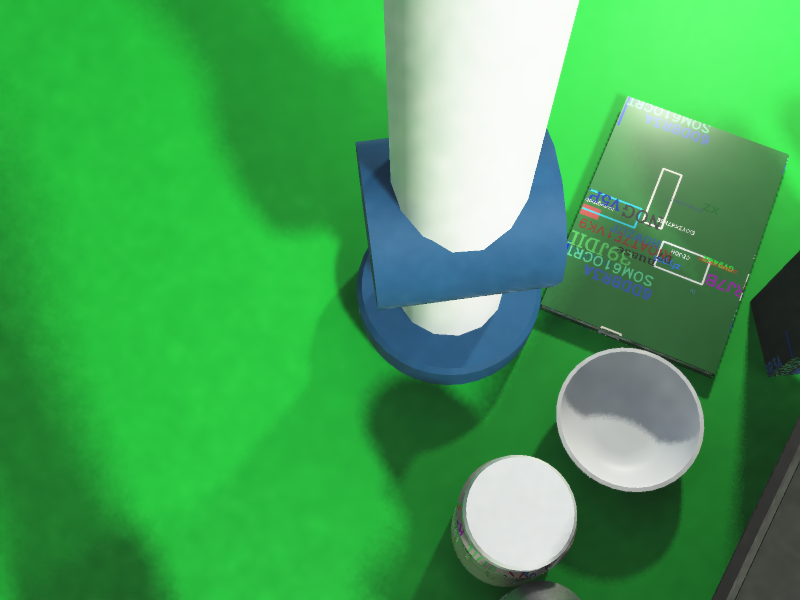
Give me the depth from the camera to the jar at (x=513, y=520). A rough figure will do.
0.57 m.
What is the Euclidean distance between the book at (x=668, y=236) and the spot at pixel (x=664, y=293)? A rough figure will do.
0.05 m.
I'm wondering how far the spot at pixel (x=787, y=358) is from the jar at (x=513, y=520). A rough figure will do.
0.25 m.
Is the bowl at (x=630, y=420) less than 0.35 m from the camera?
No.
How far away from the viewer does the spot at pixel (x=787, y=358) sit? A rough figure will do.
0.68 m.
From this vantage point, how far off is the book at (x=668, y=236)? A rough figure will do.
0.75 m.
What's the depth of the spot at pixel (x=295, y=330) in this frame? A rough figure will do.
0.73 m.
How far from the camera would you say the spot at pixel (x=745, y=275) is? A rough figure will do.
0.73 m.
